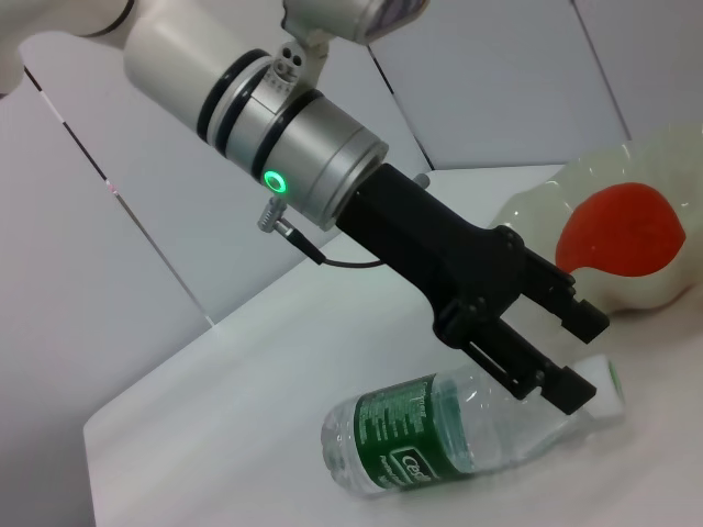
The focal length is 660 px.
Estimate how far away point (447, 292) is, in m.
0.315
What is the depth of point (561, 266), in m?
0.458
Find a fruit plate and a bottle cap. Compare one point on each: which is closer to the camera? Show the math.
Fruit plate: at (667, 161), depth: about 53.4 cm
Bottle cap: at (597, 368), depth: about 35.5 cm
Compare the depths: 35.5 < 53.4
Answer: bottle cap
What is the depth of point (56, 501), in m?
0.854
